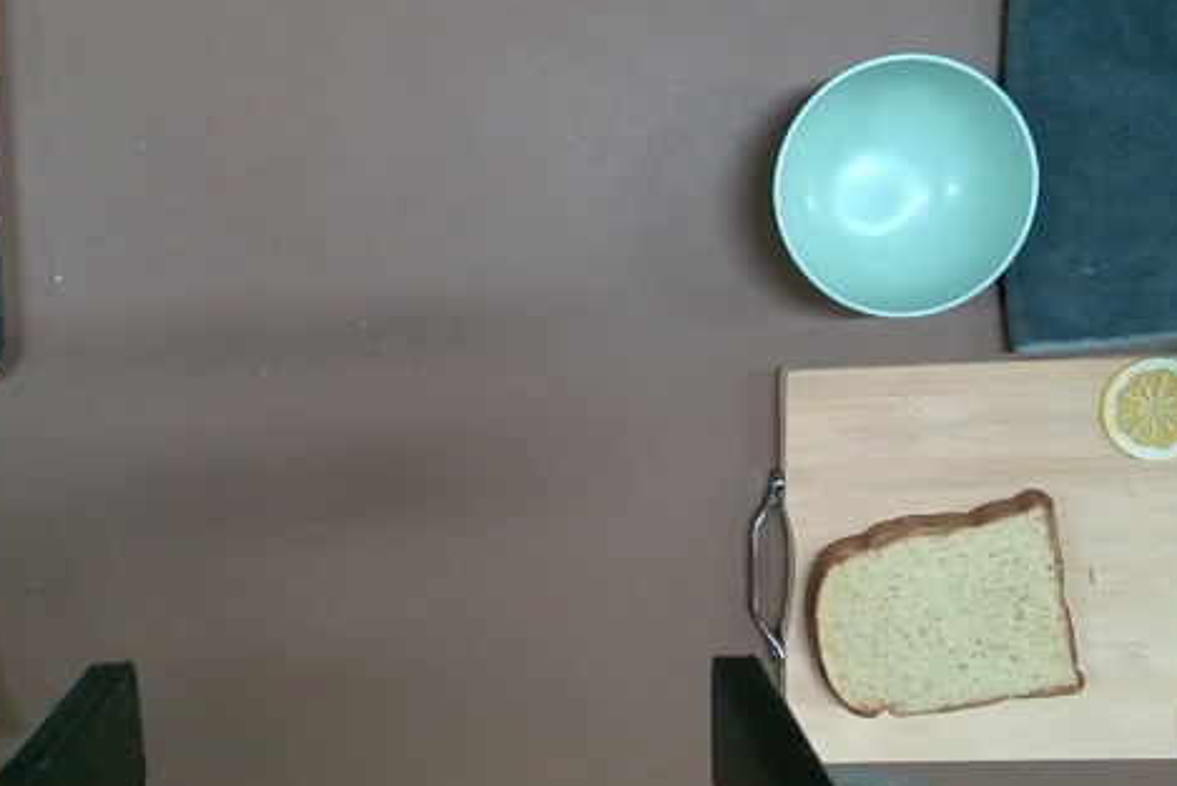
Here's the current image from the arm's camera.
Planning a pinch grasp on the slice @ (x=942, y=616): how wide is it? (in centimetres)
13.6 centimetres
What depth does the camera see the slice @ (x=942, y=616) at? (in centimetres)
54.5 centimetres
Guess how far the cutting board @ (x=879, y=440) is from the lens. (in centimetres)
54.8 centimetres
